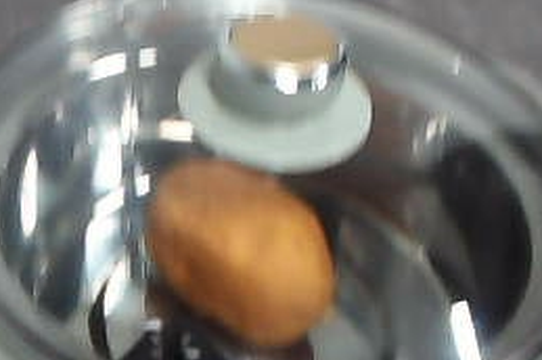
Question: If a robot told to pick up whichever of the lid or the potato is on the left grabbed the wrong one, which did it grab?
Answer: the lid

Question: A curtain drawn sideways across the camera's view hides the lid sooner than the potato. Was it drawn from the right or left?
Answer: right

